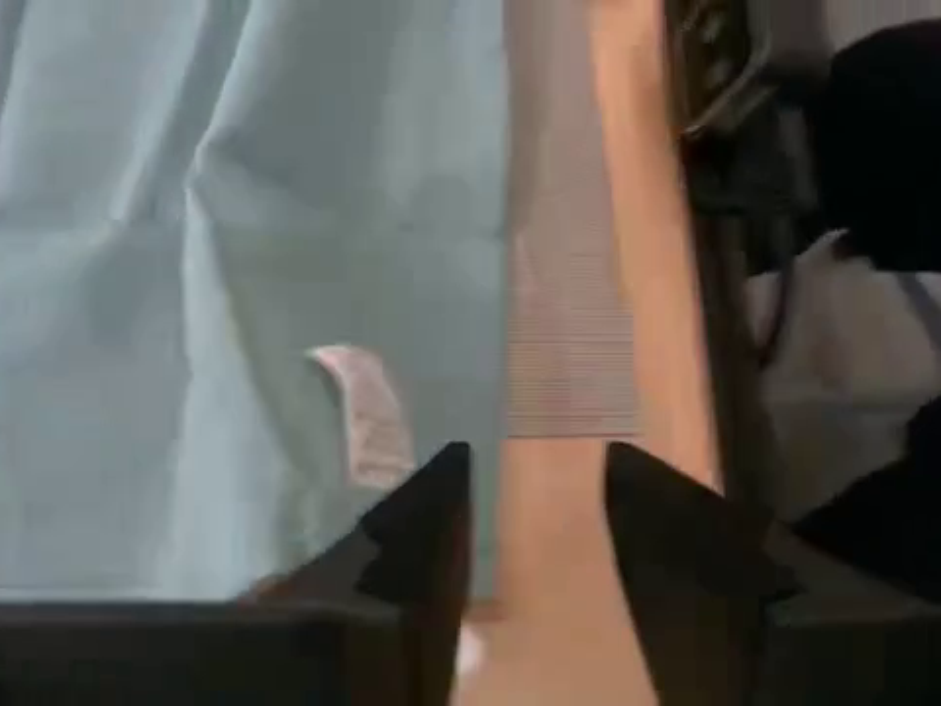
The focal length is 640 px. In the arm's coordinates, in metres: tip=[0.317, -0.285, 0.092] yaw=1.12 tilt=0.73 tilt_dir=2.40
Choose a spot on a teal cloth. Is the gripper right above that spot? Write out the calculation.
Teal cloth: at (177, 185)
Going straight down, the gripper lands at: (444, 518)
Error right in the picture ≈ -0.088 m
Error up in the picture ≈ 0.100 m
Picture right, in the arm's axes = (cos(yaw), sin(yaw)) = (cos(1.12), sin(1.12)) = (0.436, 0.900)
Picture up, in the arm's axes = (-sin(yaw), cos(yaw)) = (-0.900, 0.436)
Move = error right × picture right + error up × picture up = -0.088 × (0.436, 0.900) + 0.100 × (-0.900, 0.436) = (-0.128, -0.036) m
New position = tip + move = (0.317, -0.285) + (-0.128, -0.036) = (0.189, -0.321) m
Distance to move = √((-0.128)² + (-0.036)²) = 0.133 m
Lined up (within 0.02 m)? 0.133 ≥ 0.02, so no
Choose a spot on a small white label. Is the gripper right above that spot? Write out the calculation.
Small white label: at (379, 448)
Going straight down, the gripper lands at: (444, 518)
Error right in the picture ≈ -0.020 m
Error up in the picture ≈ 0.020 m
Picture right, in the arm's axes = (cos(yaw), sin(yaw)) = (cos(1.12), sin(1.12)) = (0.436, 0.900)
Picture up, in the arm's axes = (-sin(yaw), cos(yaw)) = (-0.900, 0.436)
Move = error right × picture right + error up × picture up = -0.020 × (0.436, 0.900) + 0.020 × (-0.900, 0.436) = (-0.027, -0.009) m
New position = tip + move = (0.317, -0.285) + (-0.027, -0.009) = (0.290, -0.294) m
Distance to move = √((-0.027)² + (-0.009)²) = 0.028 m
Lined up (within 0.02 m)? 0.028 ≥ 0.02, so no
